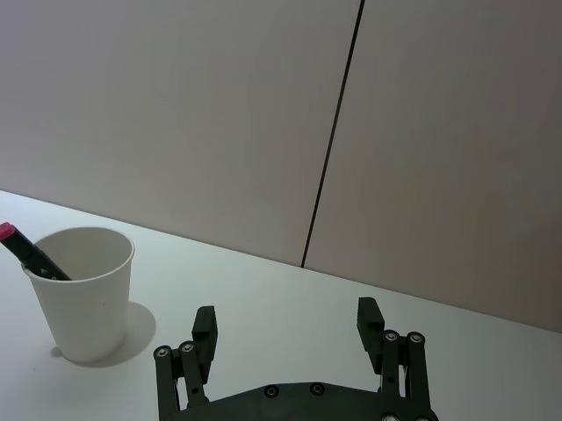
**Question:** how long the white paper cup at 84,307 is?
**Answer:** roughly 12.9 centimeters

